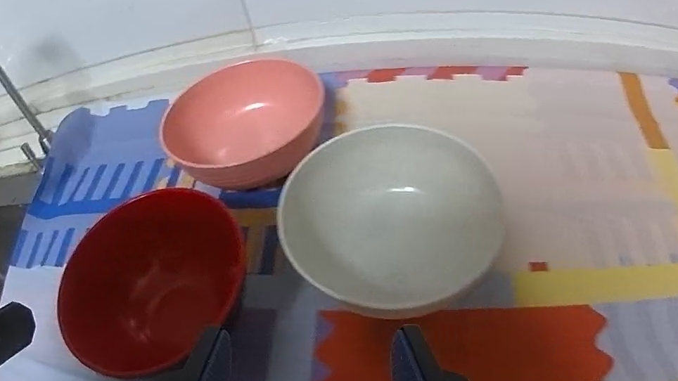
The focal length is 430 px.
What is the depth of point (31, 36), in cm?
37.7
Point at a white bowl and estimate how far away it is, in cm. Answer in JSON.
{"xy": [392, 215], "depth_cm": 29.0}
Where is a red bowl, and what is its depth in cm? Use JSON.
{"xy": [157, 273], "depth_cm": 27.2}
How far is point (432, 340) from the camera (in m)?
0.235
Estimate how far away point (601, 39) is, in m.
0.315
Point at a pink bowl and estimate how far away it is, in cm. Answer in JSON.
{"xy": [239, 129], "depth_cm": 35.5}
